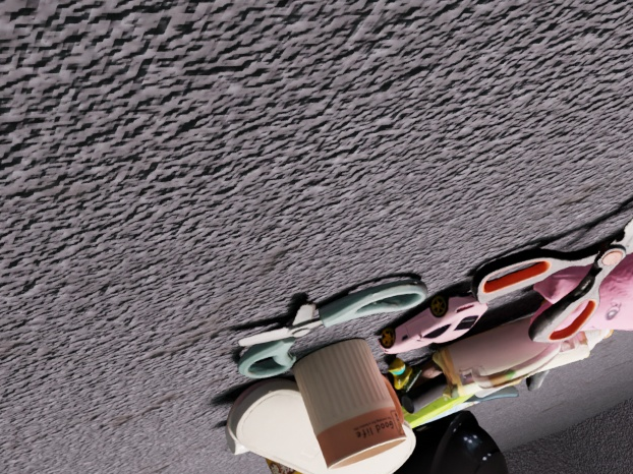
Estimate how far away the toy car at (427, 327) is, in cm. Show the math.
Opposite edges: (386, 353), (474, 297)
Physical size across the view ≈ 10.0 cm
Size in the image = √((474 − 386)² + (353 − 297)²) = 104 px
Focal length ≈ 930 px
Depth = focal length × physical size / size in the image = 930 × 10.0 / 104 = 89.4 cm
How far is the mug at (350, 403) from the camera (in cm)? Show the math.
Opposite edges: (329, 345), (371, 457)
Physical size across the view ≈ 11.7 cm
Size in the image = √((371 − 329)² + (457 − 345)²) = 120 px
Depth = focal length × physical size / size in the image = 930 × 11.7 / 120 = 90.7 cm
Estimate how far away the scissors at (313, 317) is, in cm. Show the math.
Opposite edges: (236, 367), (416, 276)
Physical size across the view ≈ 16.8 cm
Size in the image = √((416 − 236)² + (367 − 276)²) = 202 px
Depth = focal length × physical size / size in the image = 930 × 16.8 / 202 = 77.3 cm
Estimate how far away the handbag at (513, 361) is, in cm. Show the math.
Opposite edges: (447, 384), (586, 335)
Physical size across the view ≈ 16.1 cm
Size in the image = √((586 − 447)² + (384 − 335)²) = 147 px
Depth = focal length × physical size / size in the image = 930 × 16.1 / 147 = 101.9 cm
